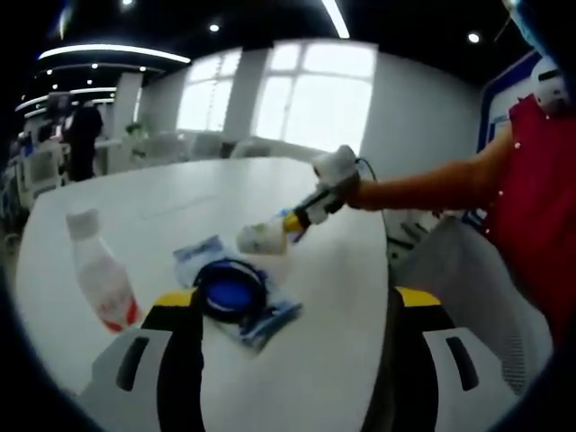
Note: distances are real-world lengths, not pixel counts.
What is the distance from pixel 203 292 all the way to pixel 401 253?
2364mm

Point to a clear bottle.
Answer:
[99, 274]

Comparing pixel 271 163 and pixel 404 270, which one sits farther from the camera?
pixel 271 163

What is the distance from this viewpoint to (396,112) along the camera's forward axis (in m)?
1.99

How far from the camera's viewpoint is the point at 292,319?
0.24m

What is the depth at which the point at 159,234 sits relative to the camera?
0.34 m

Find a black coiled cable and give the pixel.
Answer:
[229, 286]

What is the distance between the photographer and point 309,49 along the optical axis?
7.136ft

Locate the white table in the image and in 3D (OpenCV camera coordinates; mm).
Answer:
(314, 360), at (23, 184, 182)

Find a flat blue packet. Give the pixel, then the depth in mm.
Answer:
(263, 319), 212 mm

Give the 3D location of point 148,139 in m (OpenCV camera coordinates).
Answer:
(-1.888, -0.928, 1.786)

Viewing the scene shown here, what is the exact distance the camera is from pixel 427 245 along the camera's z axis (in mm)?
332

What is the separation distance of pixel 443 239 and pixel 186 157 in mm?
2808

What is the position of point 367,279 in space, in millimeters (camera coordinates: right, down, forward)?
(150, 142, 361)

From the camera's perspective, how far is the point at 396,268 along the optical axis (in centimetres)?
38.4

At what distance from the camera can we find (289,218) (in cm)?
36.0

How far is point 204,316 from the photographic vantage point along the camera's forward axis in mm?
210

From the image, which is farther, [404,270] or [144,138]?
[144,138]

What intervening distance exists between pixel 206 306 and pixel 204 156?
8.855 feet

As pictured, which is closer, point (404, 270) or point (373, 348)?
point (373, 348)

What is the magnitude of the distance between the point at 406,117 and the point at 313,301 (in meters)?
2.57
